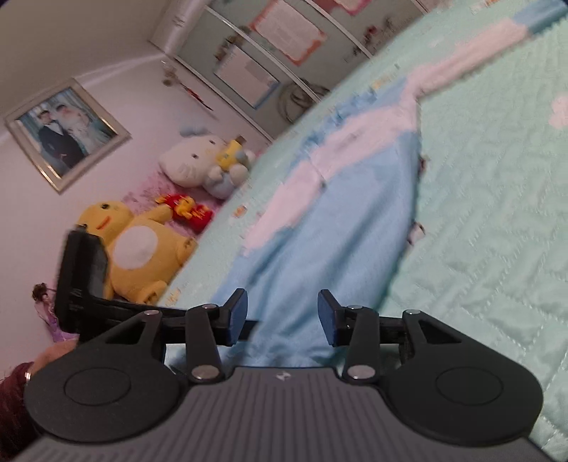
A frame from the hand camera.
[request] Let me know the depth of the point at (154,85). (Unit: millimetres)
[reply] 1952 mm
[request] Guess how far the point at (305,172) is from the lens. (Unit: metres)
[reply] 0.469 m
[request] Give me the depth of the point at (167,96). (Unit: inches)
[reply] 79.0 in
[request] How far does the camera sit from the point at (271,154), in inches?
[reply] 52.2 in
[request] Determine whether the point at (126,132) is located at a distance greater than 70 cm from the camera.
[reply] Yes
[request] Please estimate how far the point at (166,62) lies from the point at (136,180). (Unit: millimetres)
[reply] 1363 mm
